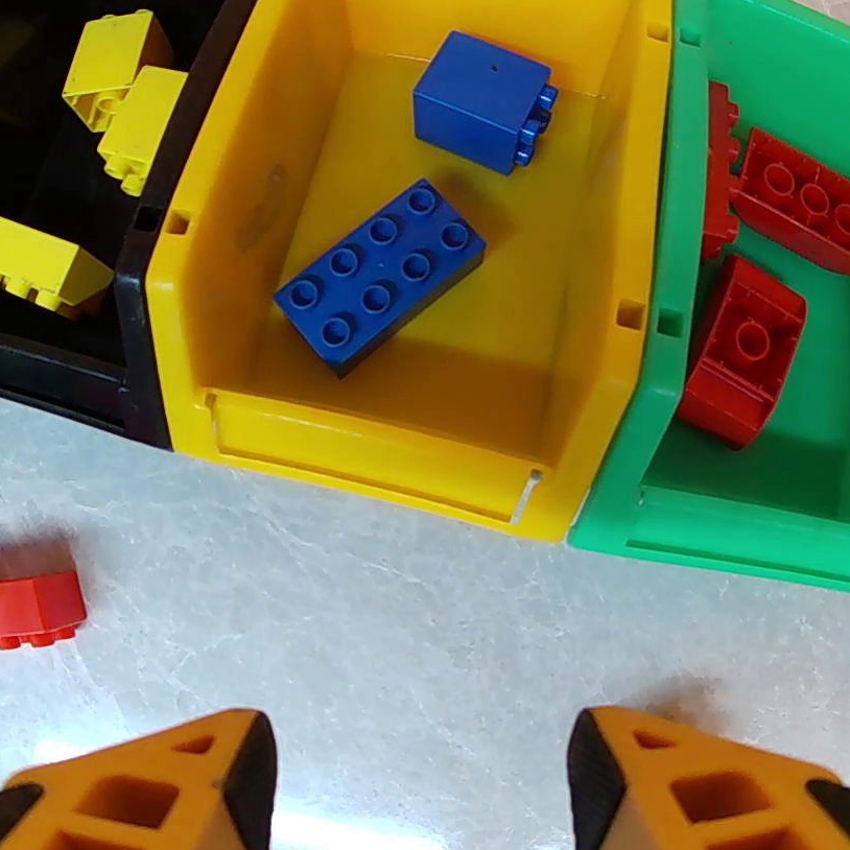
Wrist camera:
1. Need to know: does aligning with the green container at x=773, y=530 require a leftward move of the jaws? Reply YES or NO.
NO
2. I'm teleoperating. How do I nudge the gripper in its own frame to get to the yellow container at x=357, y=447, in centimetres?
left: 1.5 cm / down: 2.1 cm / forward: 10.5 cm
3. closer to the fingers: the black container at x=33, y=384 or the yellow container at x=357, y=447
the yellow container
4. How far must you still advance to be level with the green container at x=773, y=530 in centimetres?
about 8.3 cm
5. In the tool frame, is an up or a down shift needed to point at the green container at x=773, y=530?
down
